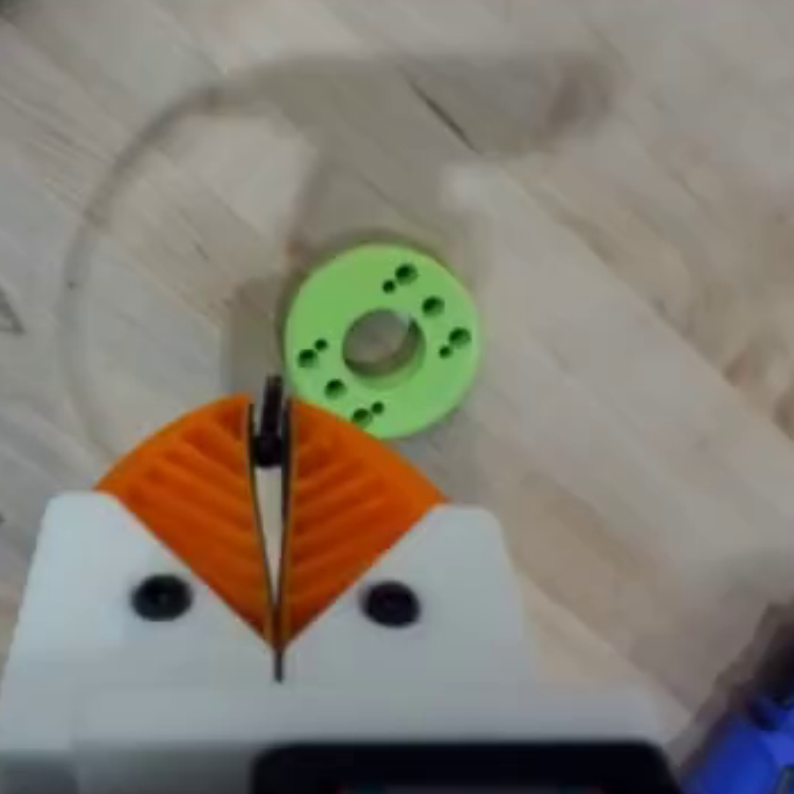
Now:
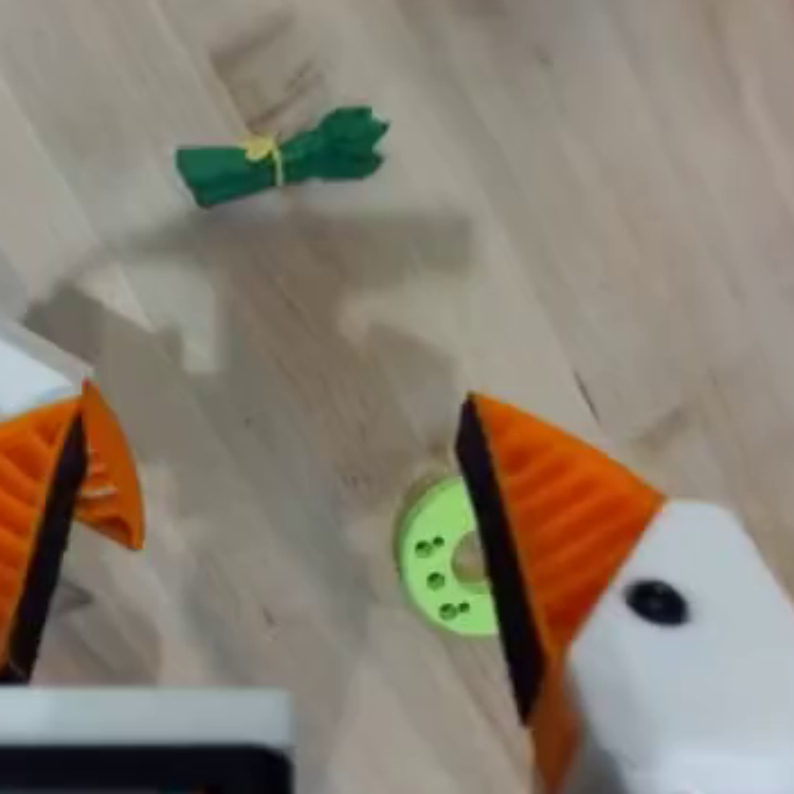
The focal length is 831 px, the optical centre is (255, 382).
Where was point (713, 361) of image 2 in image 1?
[588, 19]
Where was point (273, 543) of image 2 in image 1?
[157, 406]
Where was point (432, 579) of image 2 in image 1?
[331, 388]
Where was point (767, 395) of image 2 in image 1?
[673, 36]
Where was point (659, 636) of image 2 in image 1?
on the gripper
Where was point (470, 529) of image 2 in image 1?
[359, 315]
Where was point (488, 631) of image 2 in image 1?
[418, 425]
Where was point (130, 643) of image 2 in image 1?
hidden
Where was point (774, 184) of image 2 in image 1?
out of view
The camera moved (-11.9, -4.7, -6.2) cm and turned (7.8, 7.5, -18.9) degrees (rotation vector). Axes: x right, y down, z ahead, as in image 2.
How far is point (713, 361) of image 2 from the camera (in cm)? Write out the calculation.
Same point in image 1: (588, 19)
Lens distortion: small
With the camera's turn undone = (588, 19) rotated by (-7.8, -7.5, 18.9) degrees = (531, 256)
Parallax in x = 531 - 713 = -182 px
Pixels from centre = 531 - 255 = 276 px
Depth = (focal length * move right - pixels from centre * move ahead) / parallax = (831 * (-11.9) - 276 * (-6.2)) / (-182) = (-9888.9 - (-1711.2)) / (-182) = -8177.7 / (-182) = 44.9 cm
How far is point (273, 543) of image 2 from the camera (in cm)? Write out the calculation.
Same point in image 1: (157, 406)
Lens distortion: small
With the camera's turn undone = (157, 406) rotated by (-7.8, -7.5, 18.9) degrees = (23, 468)
Parallax in x = 23 - 273 = -250 px
Pixels from centre = 23 - 255 = -232 px
Depth = (focal length * move right - pixels from centre * move ahead) / parallax = (831 * (-11.9) - (-232) * (-6.2)) / (-250) = (-9888.9 - 1438.4) / (-250) = -11327.3 / (-250) = 45.3 cm
